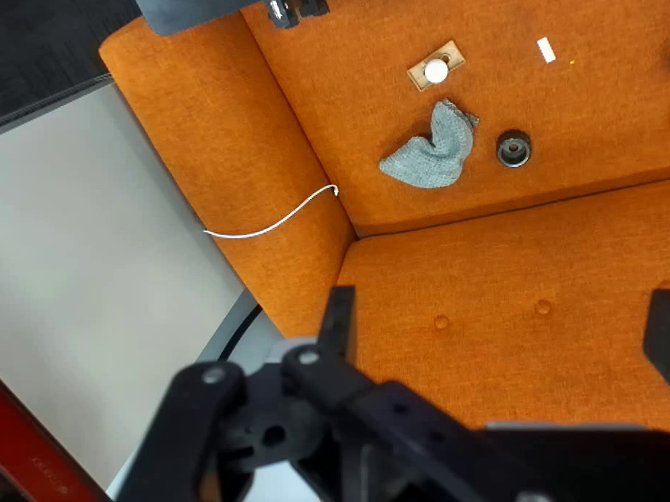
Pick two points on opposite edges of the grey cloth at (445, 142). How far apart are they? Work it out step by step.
Real size: about 16.5 cm
Endpoints: (406, 183), (472, 115)
Apparent size = sqrt((472 - 406)^2 + (183 - 115)^2) = 95 px
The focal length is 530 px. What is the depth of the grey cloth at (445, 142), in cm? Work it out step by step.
Distance from the camera = focal length * real size / apparent size = 530 * 16.5 / 95 = 92.1 cm
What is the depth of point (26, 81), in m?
1.816
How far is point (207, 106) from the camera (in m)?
0.884
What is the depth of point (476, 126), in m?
0.950
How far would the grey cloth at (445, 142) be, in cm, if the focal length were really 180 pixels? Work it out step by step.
Distance from the camera = focal length * real size / apparent size = 180 * 16.5 / 95 = 31.3 cm
